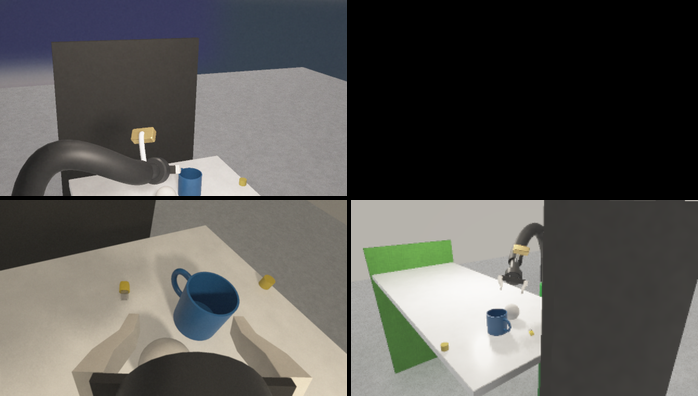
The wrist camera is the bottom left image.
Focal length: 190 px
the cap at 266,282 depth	39.3 cm.
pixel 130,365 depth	24.8 cm.
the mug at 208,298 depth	32.3 cm.
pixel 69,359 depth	23.5 cm.
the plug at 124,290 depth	30.3 cm.
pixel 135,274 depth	34.5 cm.
